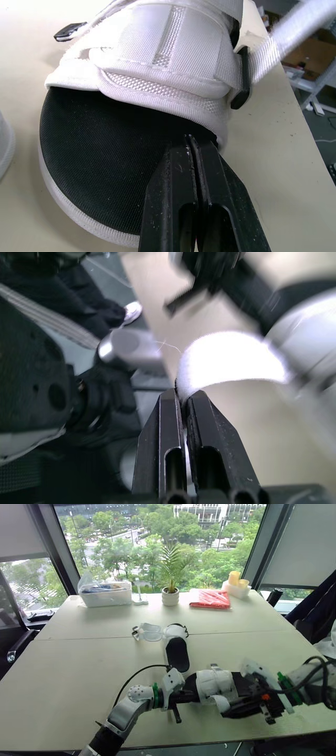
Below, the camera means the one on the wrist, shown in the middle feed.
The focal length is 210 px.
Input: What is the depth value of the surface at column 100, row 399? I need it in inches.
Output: 11.9 inches
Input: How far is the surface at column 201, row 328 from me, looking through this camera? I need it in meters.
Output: 0.213 meters
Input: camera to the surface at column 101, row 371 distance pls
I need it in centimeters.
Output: 33.7 centimeters
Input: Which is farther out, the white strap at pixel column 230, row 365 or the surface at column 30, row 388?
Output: the surface at column 30, row 388
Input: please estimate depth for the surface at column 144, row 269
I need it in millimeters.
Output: 265 millimeters
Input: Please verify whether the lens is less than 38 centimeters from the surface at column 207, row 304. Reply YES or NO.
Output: YES
